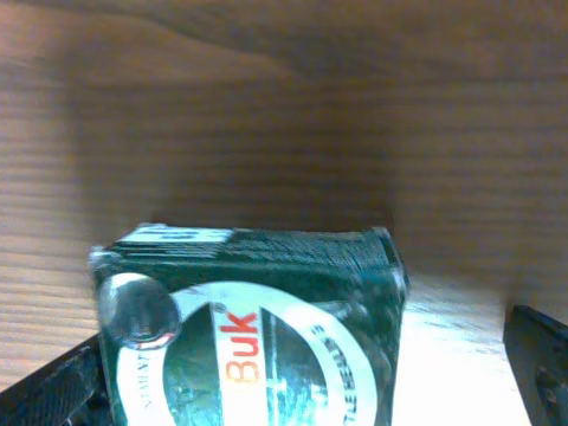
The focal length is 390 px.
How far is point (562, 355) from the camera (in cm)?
7.5
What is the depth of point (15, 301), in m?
0.111
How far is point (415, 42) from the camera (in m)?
0.083
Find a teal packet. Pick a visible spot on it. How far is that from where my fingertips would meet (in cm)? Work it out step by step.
Where the fingertips would meet: pixel (305, 352), depth ~ 9.5 cm
Teal packet: pixel (251, 315), depth ~ 7.4 cm
Ahead = object depth - fingertip depth = 7.4 - 9.5 = -2.1 cm
Right of the fingertips ~ -1.0 cm
Down from the fingertips ~ -1.5 cm
Straight-line distance = sqrt(ahead**2 + right**2 + down**2) = sqrt((-2.1)**2 + (-1.0)**2 + (-1.5)**2) = 2.8 cm
